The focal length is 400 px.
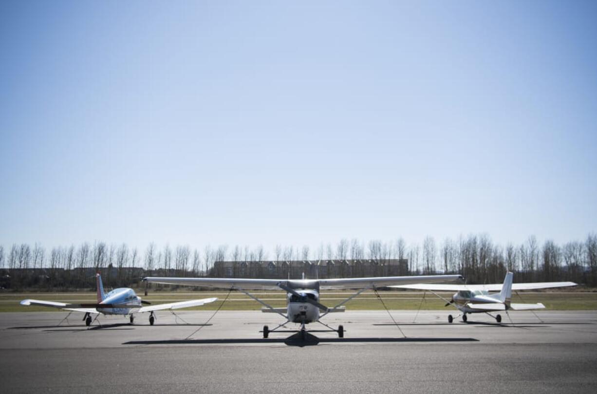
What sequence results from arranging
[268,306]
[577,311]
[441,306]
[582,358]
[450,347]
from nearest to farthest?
[582,358], [450,347], [268,306], [577,311], [441,306]

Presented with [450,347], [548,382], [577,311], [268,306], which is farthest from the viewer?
[577,311]

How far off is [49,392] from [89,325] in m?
17.5

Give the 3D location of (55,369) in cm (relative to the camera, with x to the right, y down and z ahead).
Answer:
(-592, 419, 984)

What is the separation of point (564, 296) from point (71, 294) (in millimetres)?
73798

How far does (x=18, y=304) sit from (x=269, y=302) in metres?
29.7

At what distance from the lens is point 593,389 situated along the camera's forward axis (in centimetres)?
765

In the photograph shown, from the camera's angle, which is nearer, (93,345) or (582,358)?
(582,358)

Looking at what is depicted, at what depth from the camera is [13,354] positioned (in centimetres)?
1238

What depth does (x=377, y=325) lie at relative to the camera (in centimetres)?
2259

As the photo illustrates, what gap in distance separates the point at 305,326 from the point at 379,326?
402 centimetres

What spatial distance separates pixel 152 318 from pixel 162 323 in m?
1.62

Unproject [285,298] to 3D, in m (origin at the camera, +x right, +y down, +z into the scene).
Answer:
(-1.76, 13.39, 53.19)

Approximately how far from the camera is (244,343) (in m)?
15.0

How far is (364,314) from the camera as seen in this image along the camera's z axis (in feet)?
102

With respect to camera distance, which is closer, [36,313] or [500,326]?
[500,326]

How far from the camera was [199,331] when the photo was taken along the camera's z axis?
1975 centimetres

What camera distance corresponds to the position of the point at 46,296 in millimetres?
57844

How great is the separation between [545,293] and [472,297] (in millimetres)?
49765

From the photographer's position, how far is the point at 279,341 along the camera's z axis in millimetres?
15312

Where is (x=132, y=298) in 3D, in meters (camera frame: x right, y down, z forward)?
(-9.95, 6.06, 24.20)

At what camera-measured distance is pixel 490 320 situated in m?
26.3
